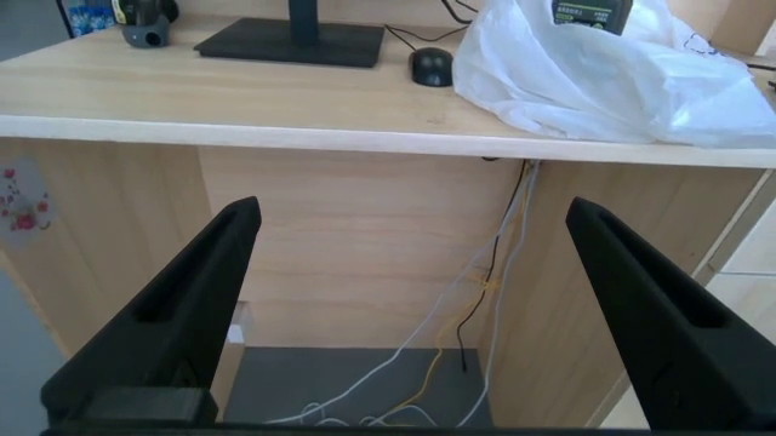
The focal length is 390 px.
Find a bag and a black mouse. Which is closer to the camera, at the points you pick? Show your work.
Bag: pixel (575, 82), depth ≈ 31.4 cm
Black mouse: pixel (429, 59), depth ≈ 44.2 cm
Depths: 31.4 < 44.2
Answer: bag
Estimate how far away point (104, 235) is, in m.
0.57
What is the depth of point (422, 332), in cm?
118.4
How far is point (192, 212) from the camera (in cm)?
82.1
